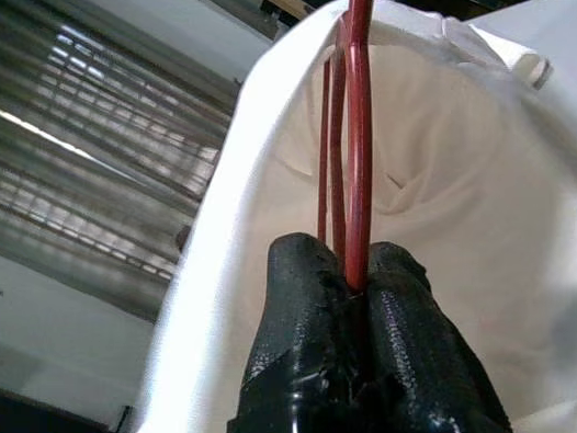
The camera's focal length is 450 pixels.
Which one is more distant from the lens: the point at (387, 356) or the point at (402, 251)?
=> The point at (402, 251)
Depth estimate for the point at (316, 317), please.
=> 0.062 meters
what depth is the point at (377, 365) at
=> 0.062 meters
